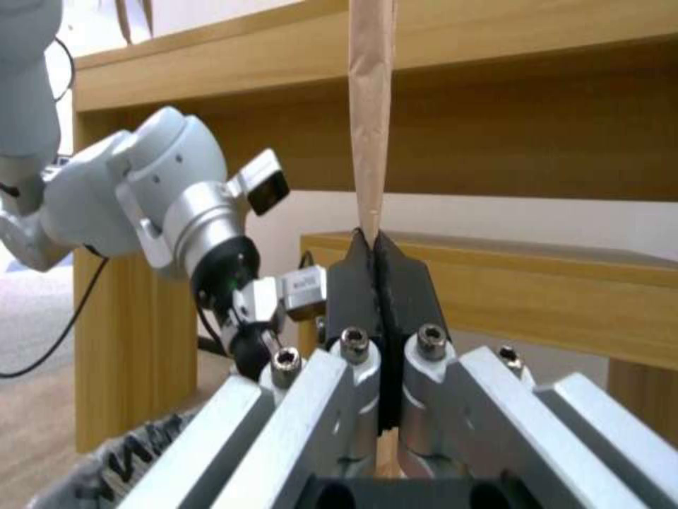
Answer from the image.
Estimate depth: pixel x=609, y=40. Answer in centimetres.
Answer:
38.7
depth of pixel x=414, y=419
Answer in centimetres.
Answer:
9.6
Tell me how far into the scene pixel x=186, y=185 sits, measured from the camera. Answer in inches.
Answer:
13.3
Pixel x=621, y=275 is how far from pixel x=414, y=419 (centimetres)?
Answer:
46.3
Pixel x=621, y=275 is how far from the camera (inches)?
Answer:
16.6
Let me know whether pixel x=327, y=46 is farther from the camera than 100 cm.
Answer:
nope
